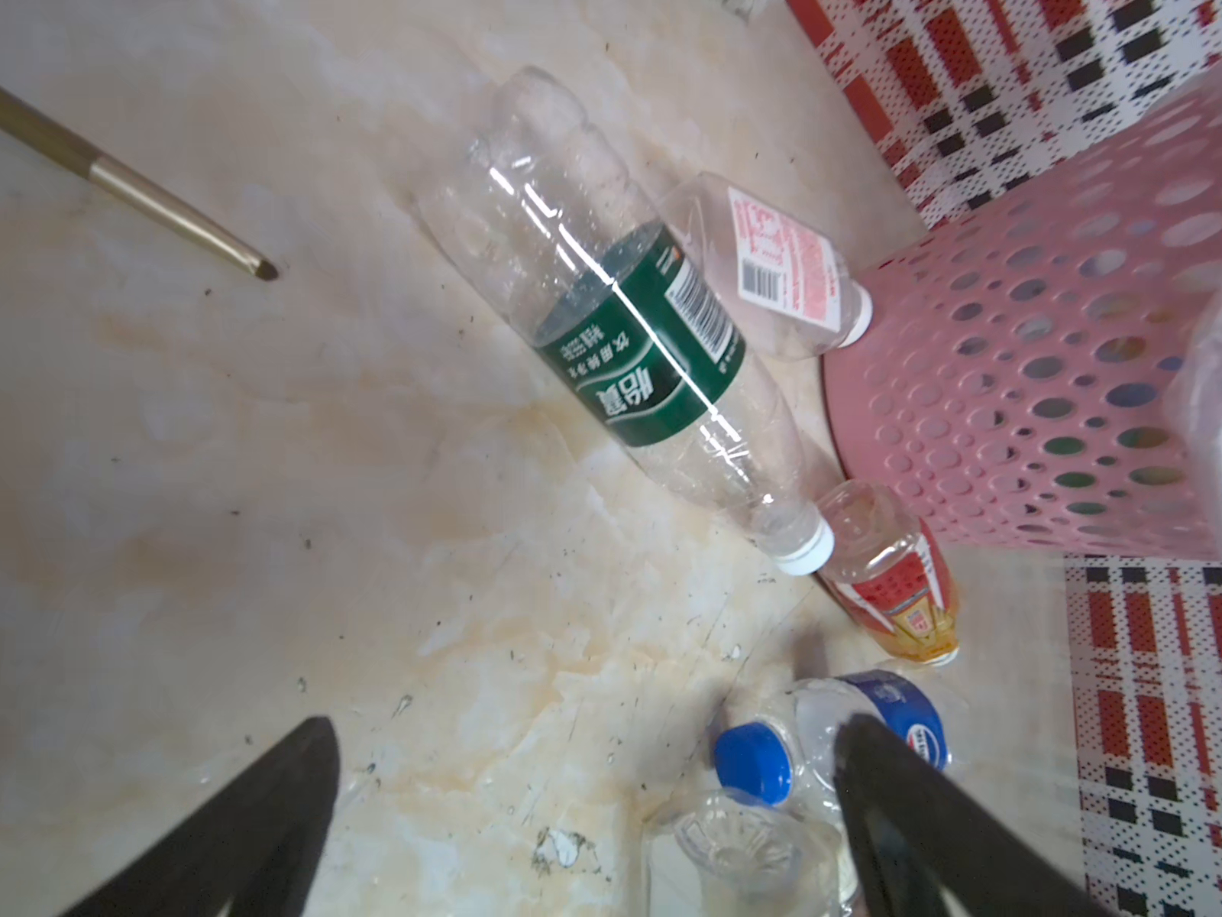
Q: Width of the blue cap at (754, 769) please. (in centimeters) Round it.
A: Somewhere near 3 centimeters.
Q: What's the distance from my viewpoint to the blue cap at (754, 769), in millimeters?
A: 219 millimeters or so.
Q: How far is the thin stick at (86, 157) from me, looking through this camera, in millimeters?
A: 132 millimeters, roughly.
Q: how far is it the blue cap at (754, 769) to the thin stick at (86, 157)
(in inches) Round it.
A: Looks like 12 inches.
